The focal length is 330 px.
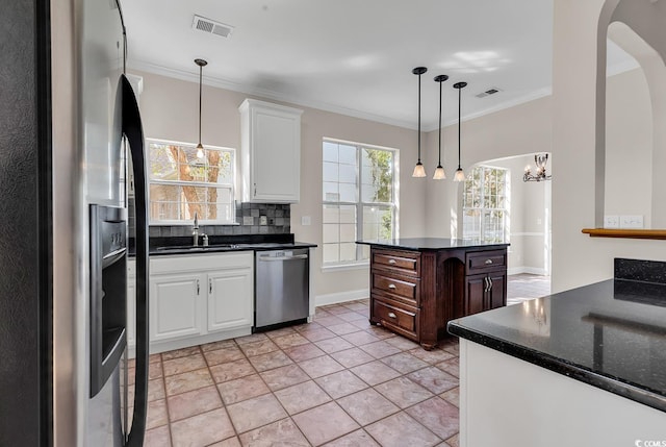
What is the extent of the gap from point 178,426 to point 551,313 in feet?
6.62

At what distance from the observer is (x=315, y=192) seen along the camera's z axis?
14.7 feet

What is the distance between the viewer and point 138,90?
3.02 m

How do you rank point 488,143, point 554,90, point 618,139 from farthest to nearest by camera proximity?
1. point 488,143
2. point 618,139
3. point 554,90

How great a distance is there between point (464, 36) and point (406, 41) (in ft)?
1.62

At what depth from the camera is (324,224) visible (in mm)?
4672

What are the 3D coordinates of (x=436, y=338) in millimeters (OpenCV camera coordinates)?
(948, 1048, 3062)

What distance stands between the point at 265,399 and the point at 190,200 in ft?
7.64

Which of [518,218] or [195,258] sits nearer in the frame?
[195,258]

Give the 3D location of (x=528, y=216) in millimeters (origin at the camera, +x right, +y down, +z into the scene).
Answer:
(4400, -164, 7543)

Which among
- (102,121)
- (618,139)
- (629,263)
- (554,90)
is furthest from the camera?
(618,139)

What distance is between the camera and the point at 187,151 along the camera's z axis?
145 inches

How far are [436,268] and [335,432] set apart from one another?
5.46 feet

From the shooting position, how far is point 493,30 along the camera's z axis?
2799 millimetres

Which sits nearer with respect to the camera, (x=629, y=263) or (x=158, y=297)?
(x=629, y=263)

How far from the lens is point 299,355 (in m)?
2.89

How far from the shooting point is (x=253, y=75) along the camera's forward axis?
12.0 ft

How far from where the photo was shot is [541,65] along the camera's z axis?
3.43 metres

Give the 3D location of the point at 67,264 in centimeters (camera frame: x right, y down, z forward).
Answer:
(-39, 6, 49)

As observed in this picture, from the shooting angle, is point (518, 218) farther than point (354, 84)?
Yes

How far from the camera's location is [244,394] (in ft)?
7.48

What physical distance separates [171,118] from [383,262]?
2.68 metres

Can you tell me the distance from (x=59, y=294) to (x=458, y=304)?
10.8 feet
